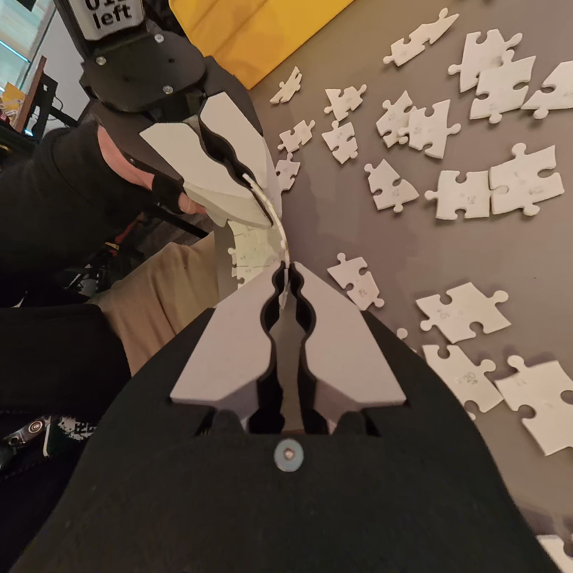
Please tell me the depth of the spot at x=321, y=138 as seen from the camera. 21.6 cm
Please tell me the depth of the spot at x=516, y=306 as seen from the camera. 11.7 cm
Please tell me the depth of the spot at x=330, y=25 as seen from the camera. 24.4 cm
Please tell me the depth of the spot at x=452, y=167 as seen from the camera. 14.9 cm
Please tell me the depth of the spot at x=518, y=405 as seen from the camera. 10.7 cm
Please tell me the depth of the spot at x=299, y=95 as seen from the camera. 24.6 cm
